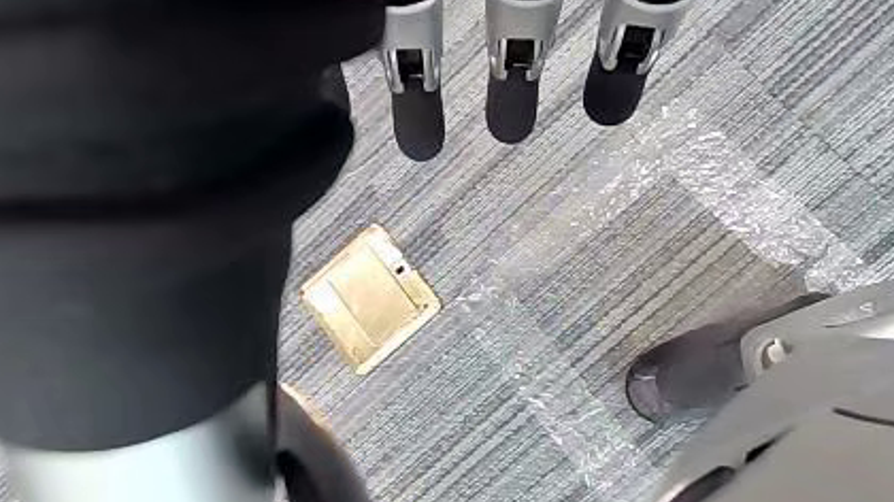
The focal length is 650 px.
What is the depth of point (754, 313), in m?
0.552
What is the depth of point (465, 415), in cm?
58.4
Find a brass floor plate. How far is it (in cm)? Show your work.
Position in the image: (371, 298)
Edges: (334, 257), (403, 343)
Size in the image = √((403 − 334)² + (343 − 257)²) = 110 px
True size ≈ 10.6 cm
Depth = focal length × true size / size in the image = 650 × 10.6 / 110 = 62.6 cm
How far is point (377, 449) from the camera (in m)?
0.601
